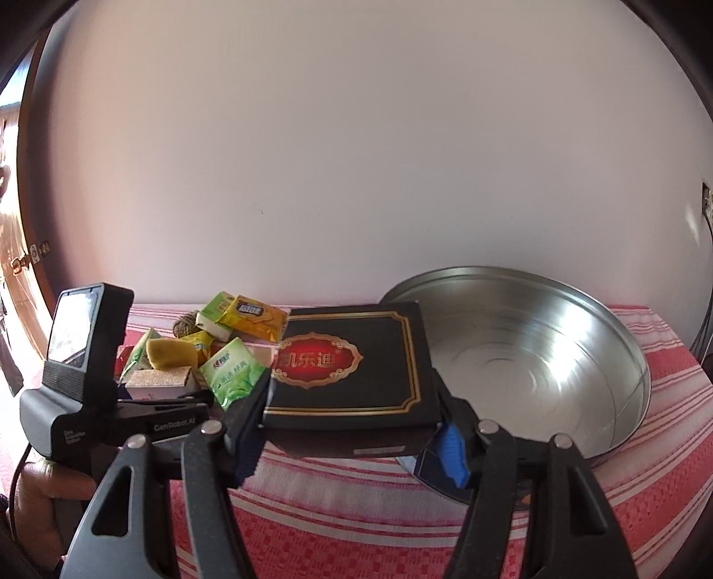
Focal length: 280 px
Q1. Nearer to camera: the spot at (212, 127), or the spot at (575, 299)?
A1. spot at (575, 299)

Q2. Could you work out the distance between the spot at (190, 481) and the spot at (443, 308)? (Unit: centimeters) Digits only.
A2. 28.4

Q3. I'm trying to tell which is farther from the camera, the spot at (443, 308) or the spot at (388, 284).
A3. spot at (388, 284)

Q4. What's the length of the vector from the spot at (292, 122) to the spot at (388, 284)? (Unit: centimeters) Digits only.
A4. 24.5

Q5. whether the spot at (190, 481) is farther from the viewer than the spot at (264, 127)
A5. no

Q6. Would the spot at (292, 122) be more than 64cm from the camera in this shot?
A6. no

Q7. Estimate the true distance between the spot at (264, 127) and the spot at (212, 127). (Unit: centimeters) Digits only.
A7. 8.5

